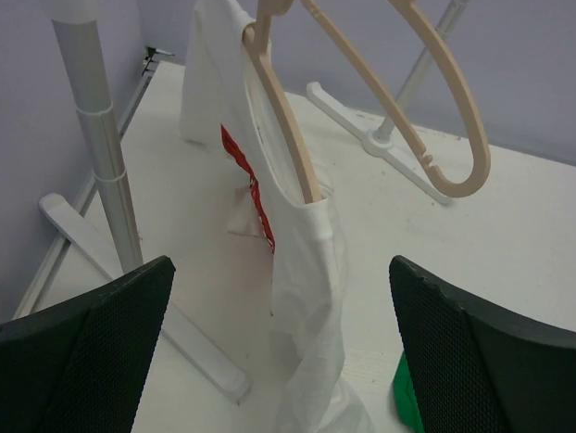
[request] which is deeper the white garment at pixel [281, 269] or the post at pixel [96, 135]
[reply] white garment
[request] camera to the spot at [149, 311] distance pls
In millimeters, please. Number only.
[reply] 127
[request] Depth of the spot at [219, 373] from the viewer in millimeters? Number only.
[reply] 432
[request] Give me the range from the camera to the spot at [557, 179]. In millimeters, please. Number only.
[reply] 795
